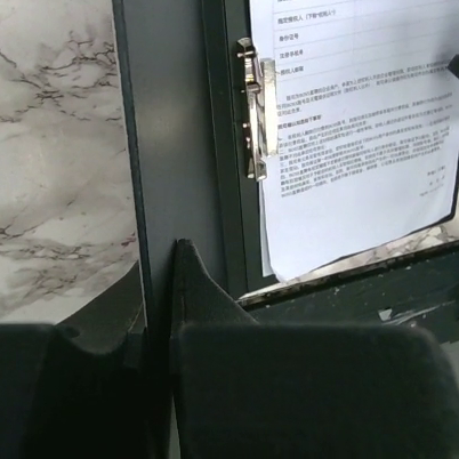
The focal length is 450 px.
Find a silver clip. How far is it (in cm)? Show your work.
Location: (262, 121)
Edges: (255, 48), (265, 177)
Size in the image = sqrt((265 - 255)**2 + (177 - 48)**2) = 129 px
Real size ~ 9.2 cm
Distance = focal length * real size / size in the image = 450 * 9.2 / 129 = 32.1 cm
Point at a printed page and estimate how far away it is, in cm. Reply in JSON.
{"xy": [365, 1], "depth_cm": 31.8}
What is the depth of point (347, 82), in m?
0.336
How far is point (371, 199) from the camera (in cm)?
39.2
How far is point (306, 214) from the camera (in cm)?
36.8
